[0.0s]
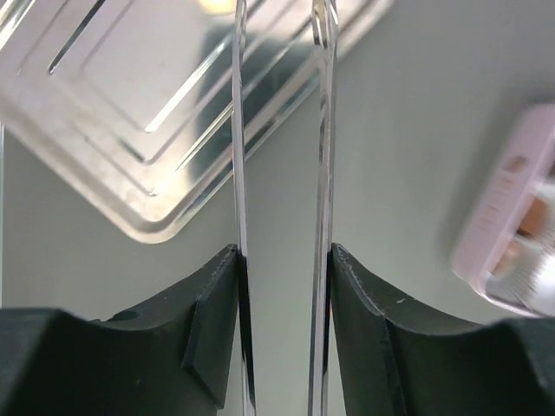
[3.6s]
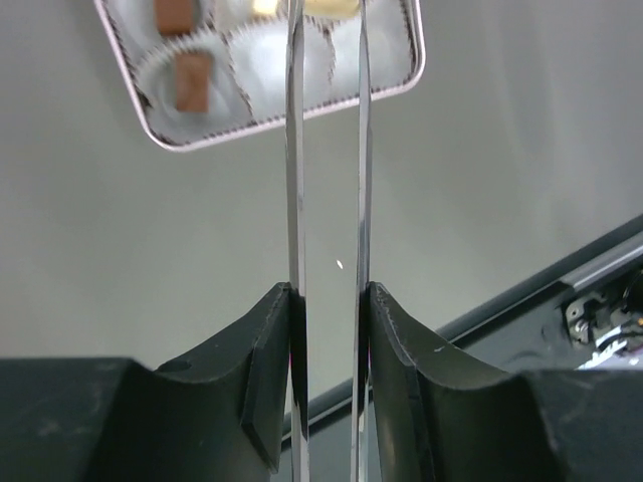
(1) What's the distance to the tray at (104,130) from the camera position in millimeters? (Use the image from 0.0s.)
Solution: 331 millimeters
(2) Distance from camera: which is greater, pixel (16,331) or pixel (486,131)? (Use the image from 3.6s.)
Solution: pixel (486,131)
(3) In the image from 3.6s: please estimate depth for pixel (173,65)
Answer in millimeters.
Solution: 241 millimeters
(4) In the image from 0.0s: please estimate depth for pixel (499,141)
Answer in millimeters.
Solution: 318 millimeters
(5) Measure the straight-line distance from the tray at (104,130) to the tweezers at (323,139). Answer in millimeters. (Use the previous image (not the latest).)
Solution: 215 millimeters
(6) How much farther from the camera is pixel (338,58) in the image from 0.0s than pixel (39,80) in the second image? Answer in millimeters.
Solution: 59 millimeters
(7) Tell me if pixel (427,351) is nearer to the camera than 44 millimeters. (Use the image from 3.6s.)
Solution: no
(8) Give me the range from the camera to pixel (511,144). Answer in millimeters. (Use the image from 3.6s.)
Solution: 353 millimeters
